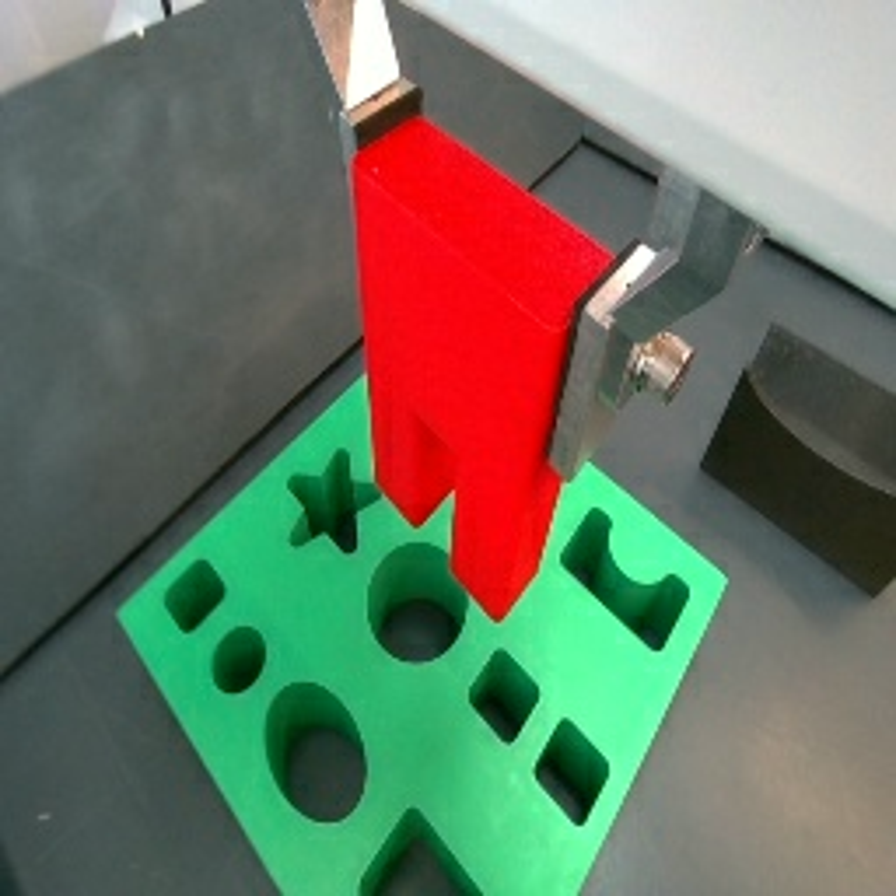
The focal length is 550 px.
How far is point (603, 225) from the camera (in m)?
0.526
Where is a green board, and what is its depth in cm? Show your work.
Pixel: (285, 635)
Edges: (176, 554), (634, 774)
Apparent size = sqrt((634 - 176)^2 + (774 - 554)^2) = 508 px
Real size: about 24.3 cm
Distance = focal length * real size / apparent size = 550 * 24.3 / 508 = 26.3 cm
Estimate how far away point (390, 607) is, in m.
0.326
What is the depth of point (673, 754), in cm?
29.3
